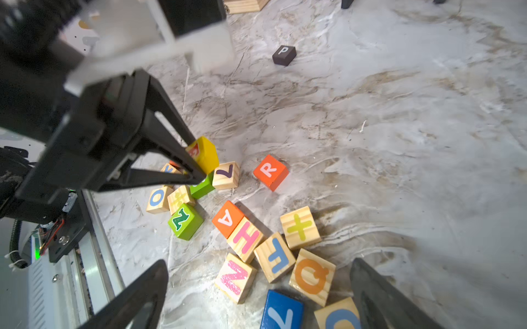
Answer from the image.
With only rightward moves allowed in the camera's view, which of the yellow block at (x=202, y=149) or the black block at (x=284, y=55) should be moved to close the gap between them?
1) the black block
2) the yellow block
2)
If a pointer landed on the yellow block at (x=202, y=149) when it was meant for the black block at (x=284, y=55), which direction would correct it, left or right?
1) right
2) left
1)
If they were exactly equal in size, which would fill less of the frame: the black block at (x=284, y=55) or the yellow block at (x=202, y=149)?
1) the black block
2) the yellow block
1)
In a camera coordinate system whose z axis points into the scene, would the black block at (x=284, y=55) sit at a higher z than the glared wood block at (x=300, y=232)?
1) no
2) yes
2)
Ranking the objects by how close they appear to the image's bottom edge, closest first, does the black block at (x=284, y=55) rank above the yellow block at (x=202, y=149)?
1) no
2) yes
1)
